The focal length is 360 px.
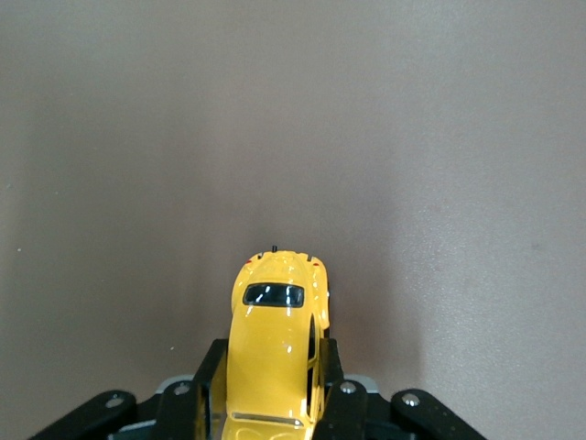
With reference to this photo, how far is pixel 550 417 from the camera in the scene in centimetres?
15.1

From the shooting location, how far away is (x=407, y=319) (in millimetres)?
167

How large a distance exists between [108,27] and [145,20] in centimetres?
2.6

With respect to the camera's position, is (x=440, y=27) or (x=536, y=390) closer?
(x=536, y=390)

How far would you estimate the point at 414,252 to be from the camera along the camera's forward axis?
17.1 cm

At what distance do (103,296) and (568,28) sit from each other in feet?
0.912

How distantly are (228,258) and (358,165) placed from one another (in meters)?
0.083

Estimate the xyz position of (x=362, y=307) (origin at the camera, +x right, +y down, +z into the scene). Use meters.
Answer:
(0.032, 0.040, 0.172)

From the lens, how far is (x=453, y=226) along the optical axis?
17.0 cm

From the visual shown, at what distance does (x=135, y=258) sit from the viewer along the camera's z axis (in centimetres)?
19.9

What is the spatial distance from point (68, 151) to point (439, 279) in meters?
0.227

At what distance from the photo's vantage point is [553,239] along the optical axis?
0.160 m

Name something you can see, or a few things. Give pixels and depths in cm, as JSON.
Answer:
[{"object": "yellow beetle car", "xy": [276, 338], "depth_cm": 13.8}]

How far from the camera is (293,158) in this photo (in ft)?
0.623

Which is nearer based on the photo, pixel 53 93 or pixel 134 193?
pixel 134 193

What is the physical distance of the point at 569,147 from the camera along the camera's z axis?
0.164m

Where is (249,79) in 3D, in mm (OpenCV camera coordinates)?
(-26, -83, 202)

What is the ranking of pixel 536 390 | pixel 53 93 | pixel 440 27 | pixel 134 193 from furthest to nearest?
pixel 53 93
pixel 134 193
pixel 440 27
pixel 536 390
